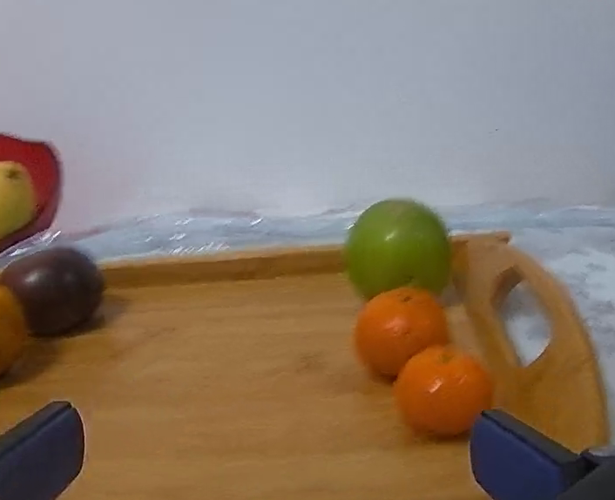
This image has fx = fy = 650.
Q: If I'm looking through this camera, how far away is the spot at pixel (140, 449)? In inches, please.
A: roughly 9.7in
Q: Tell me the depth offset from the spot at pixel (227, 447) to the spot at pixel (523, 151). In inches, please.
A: roughly 19.2in
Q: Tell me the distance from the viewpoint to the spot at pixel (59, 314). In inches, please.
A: roughly 13.6in
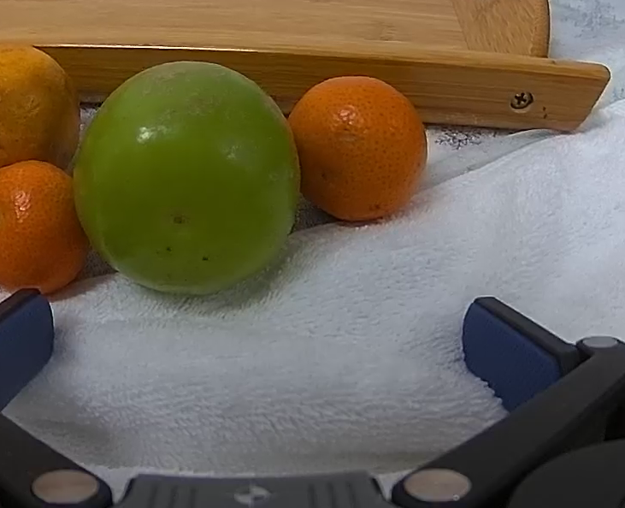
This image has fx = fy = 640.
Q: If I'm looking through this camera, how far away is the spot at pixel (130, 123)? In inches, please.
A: roughly 5.5in
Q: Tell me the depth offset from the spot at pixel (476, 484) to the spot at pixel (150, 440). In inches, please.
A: roughly 2.5in
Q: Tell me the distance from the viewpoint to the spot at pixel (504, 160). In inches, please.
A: roughly 8.0in
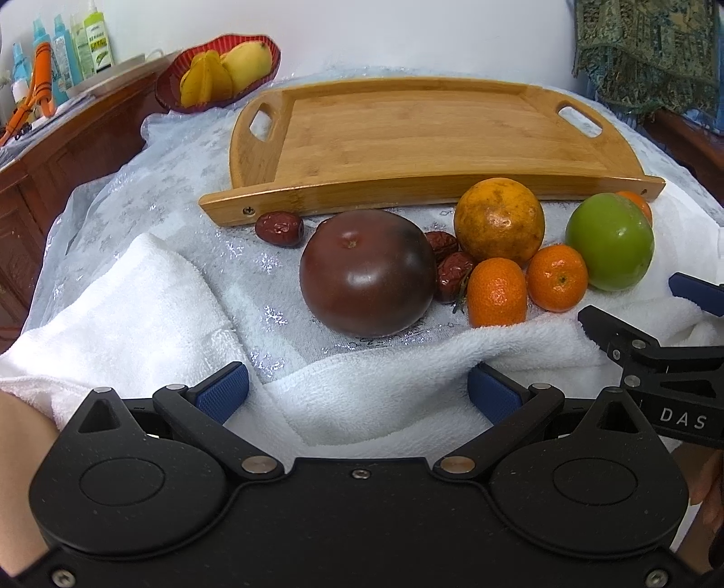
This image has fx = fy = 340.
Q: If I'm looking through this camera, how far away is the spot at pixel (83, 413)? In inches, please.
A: roughly 2.6in
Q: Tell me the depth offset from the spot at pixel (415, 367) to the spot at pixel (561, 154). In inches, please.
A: roughly 4.6in
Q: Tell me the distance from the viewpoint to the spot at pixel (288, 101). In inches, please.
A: roughly 13.8in
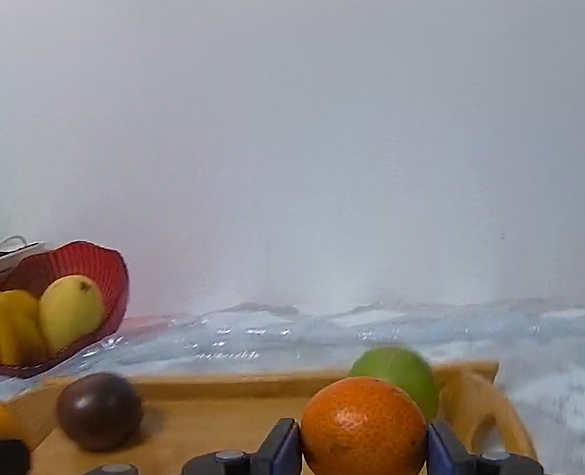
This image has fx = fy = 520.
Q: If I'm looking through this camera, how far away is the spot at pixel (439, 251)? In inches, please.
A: roughly 26.9in
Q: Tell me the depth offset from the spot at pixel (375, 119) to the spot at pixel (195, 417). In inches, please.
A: roughly -12.5in
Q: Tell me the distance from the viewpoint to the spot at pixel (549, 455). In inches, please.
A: roughly 10.3in
